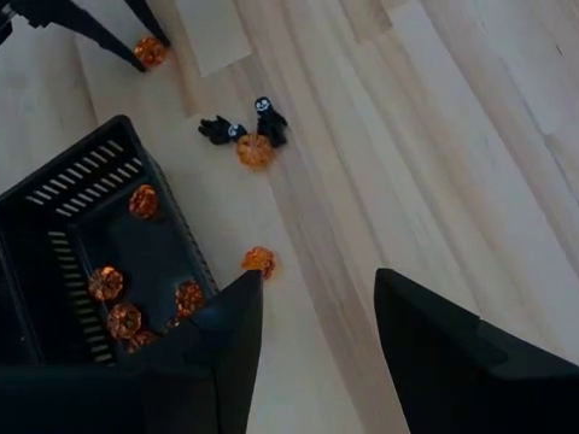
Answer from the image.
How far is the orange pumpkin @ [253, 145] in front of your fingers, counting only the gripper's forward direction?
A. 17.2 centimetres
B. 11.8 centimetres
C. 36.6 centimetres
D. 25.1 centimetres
A
